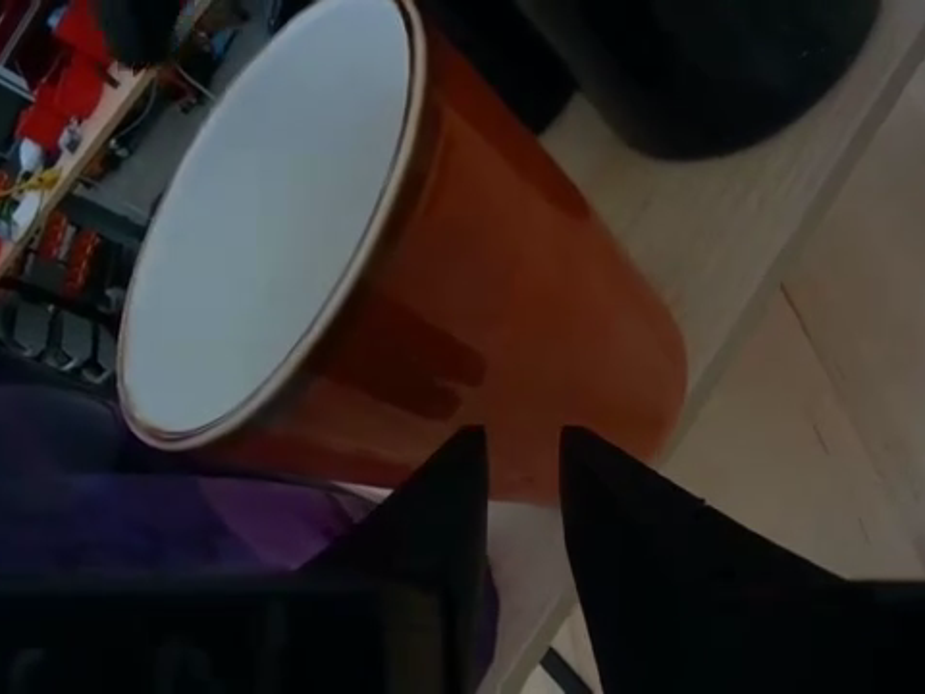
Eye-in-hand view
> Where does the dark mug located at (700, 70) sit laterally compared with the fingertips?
right by 51 millimetres
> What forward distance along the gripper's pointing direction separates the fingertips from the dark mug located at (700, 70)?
89 millimetres
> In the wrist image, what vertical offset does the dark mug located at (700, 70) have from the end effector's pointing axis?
up by 70 millimetres
